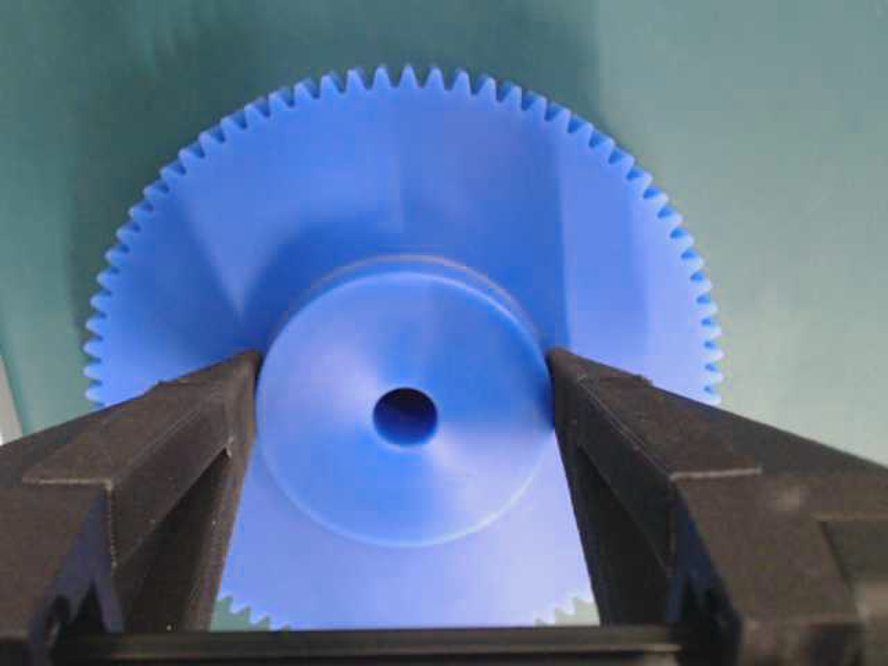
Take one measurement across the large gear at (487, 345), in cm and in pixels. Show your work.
True size ≈ 12.3 cm
Endpoints: (87, 351), (712, 342)
Size in the image = √((712 − 87)² + (351 − 342)²) = 625 px
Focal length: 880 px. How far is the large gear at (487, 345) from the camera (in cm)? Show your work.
Depth = focal length × true size ÷ size in the image = 880 × 12.3 ÷ 625 = 17.3 cm
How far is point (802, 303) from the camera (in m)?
0.188
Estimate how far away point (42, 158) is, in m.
0.174
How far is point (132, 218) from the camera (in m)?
0.166
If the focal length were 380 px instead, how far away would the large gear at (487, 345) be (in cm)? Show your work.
Depth = focal length × true size ÷ size in the image = 380 × 12.3 ÷ 625 = 7.5 cm
